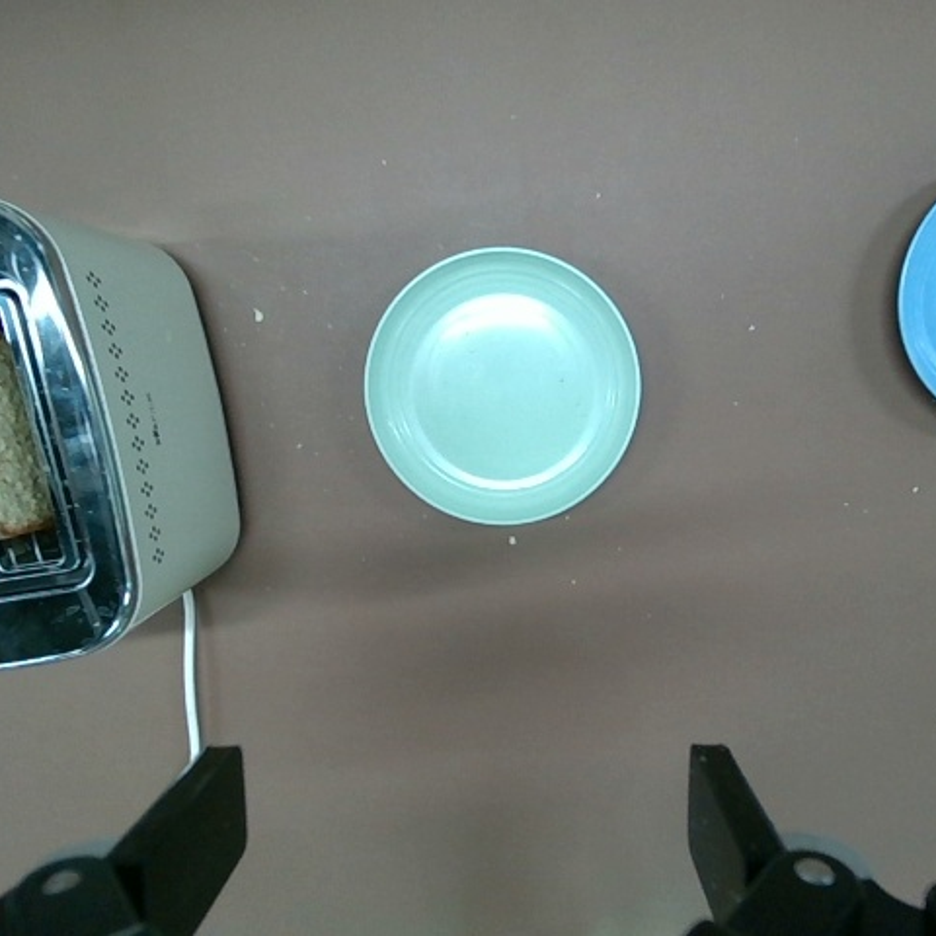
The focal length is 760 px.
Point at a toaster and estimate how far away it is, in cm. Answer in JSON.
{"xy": [92, 311], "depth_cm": 40.4}
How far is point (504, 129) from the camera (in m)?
0.537
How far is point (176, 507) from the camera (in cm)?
46.5
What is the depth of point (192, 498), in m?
0.489
